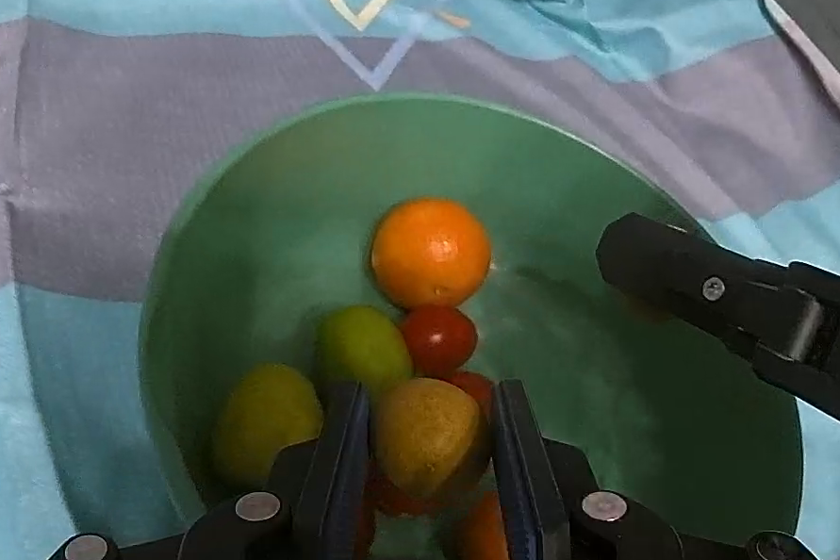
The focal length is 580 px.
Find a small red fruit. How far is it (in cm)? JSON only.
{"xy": [440, 339], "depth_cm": 21.1}
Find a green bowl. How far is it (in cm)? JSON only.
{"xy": [671, 420], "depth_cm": 21.5}
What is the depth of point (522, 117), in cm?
22.0
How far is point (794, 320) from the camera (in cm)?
7.2
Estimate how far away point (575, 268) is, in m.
0.247
